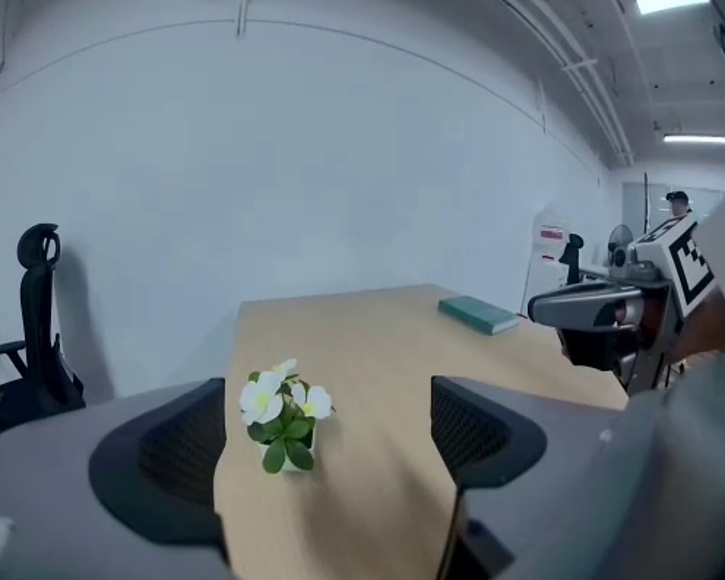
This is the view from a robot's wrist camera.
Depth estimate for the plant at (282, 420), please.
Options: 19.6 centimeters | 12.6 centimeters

19.6 centimeters

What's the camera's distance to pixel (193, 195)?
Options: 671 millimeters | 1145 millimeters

671 millimeters

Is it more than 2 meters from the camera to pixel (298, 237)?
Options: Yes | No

No

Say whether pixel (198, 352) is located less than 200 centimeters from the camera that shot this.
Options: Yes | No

Yes

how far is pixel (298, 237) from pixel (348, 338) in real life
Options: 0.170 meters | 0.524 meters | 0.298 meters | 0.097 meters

0.524 meters

